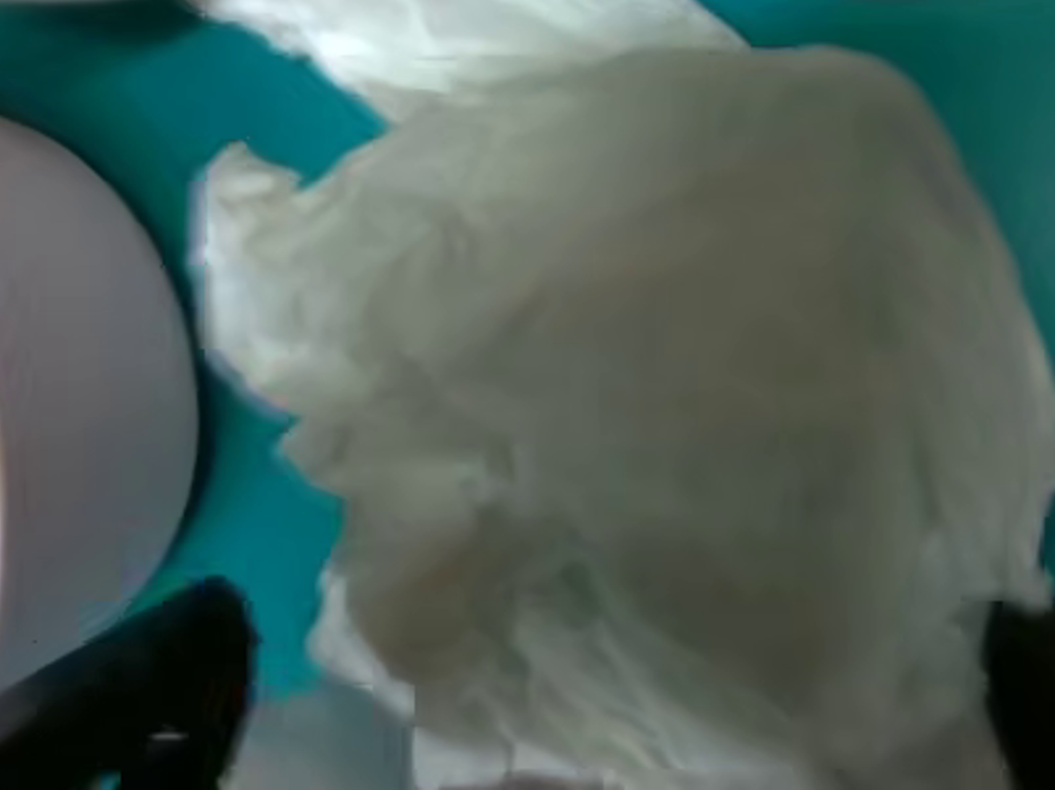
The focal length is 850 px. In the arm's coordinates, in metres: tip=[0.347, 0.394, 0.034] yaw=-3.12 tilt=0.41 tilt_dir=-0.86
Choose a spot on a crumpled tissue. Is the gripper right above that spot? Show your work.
Crumpled tissue: pixel (625, 374)
Going straight down, the gripper lands at: (616, 626)
Offset right in the image ≈ 0.006 m
Offset up in the image ≈ 0.032 m
Image right, in the arm's axes = (cos(yaw), sin(yaw)) = (cos(-3.12), sin(-3.12)) = (-1.000, -0.022)
Image up, in the arm's axes = (-sin(yaw), cos(yaw)) = (0.022, -1.000)
Move = offset right * image right + offset up * image up = 0.006 * (-1.000, -0.022) + 0.032 * (0.022, -1.000) = (-0.005, -0.032) m
Target = tip + move = (0.347, 0.394) + (-0.005, -0.032) = (0.342, 0.362) m
Length of the move = sqrt((-0.005)^2 + (-0.032)^2) = 0.032 m
Lined up (within 0.02 m)? 0.032 >= 0.02, so no
